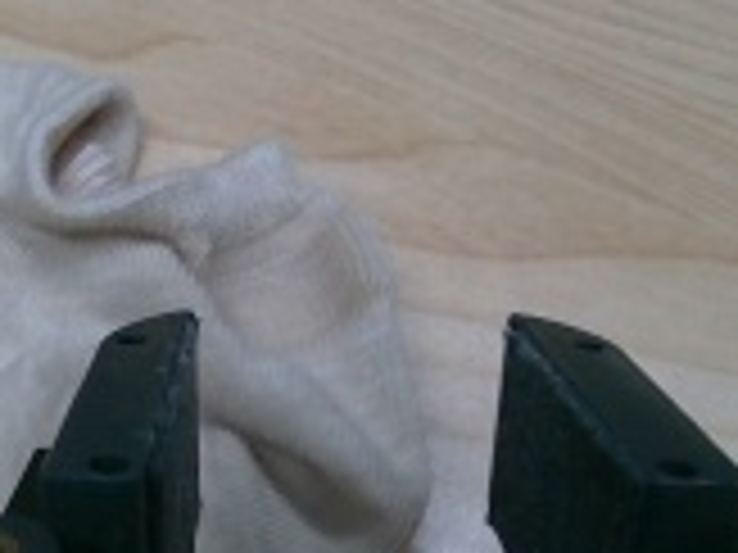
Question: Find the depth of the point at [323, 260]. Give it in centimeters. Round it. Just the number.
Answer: 13

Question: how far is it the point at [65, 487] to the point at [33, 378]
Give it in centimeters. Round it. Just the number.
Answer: 5

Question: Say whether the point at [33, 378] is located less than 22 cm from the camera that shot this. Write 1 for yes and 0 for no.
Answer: 1

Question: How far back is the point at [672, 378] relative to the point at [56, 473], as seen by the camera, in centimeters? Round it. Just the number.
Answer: 7

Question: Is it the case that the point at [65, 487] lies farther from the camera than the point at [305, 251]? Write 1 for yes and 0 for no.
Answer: 0

